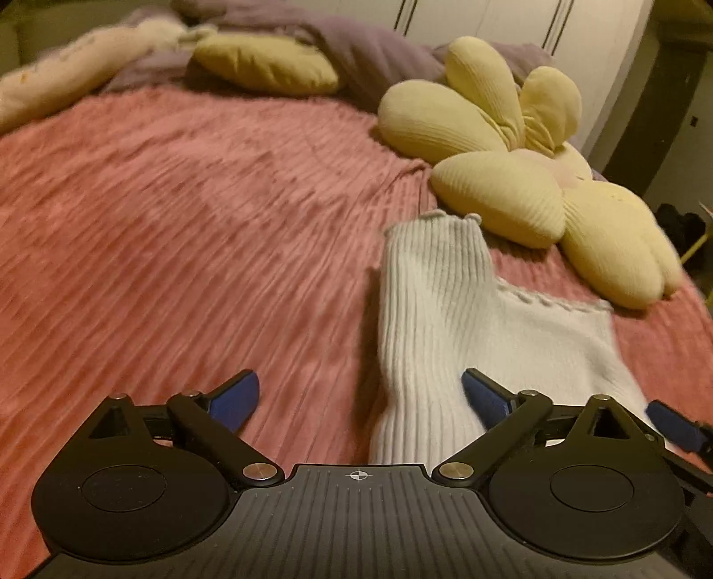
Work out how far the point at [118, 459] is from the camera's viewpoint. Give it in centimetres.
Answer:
5.4 centimetres
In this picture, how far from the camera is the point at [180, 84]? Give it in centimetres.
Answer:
46.2 centimetres
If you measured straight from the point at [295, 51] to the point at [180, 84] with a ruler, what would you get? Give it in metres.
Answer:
0.223 metres
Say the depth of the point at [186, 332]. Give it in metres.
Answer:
0.164 metres
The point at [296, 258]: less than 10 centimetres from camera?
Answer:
No
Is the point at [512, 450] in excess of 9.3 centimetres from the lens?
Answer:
No
